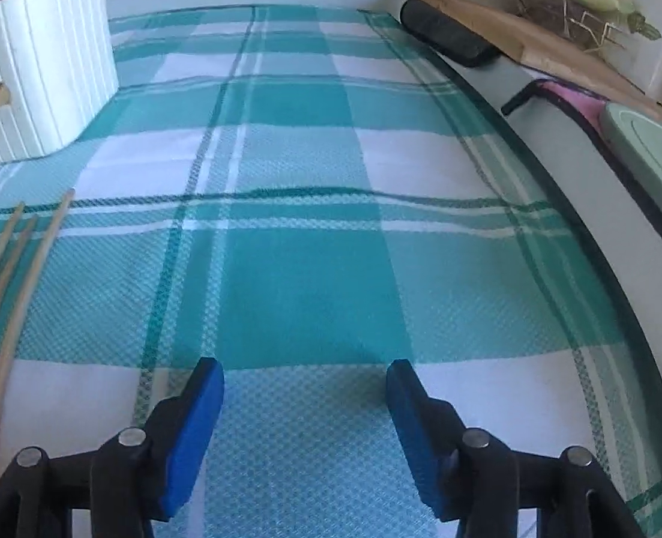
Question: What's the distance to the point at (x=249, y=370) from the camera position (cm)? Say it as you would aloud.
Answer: Thirteen centimetres.

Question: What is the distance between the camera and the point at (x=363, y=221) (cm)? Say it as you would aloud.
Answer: Eighteen centimetres.

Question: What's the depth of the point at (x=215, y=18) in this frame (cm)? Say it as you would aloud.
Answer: Forty-five centimetres.

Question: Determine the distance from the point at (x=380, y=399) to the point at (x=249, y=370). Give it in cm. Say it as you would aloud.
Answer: Five centimetres.

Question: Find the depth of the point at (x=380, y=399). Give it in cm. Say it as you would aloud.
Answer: Twelve centimetres.

